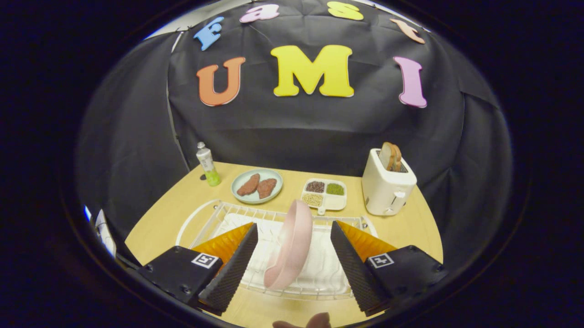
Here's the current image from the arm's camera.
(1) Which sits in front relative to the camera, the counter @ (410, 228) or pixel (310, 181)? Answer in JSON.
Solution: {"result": "counter @ (410, 228)"}
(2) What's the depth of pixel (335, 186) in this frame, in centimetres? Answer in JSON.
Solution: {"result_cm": 54.5}
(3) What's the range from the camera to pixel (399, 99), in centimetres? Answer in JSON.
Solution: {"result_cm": 44.4}
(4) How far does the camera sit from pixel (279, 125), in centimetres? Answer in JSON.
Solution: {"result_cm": 62.4}
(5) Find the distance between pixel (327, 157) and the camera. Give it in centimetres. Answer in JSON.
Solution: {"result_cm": 67.3}
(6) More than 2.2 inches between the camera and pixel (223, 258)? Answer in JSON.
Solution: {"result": true}
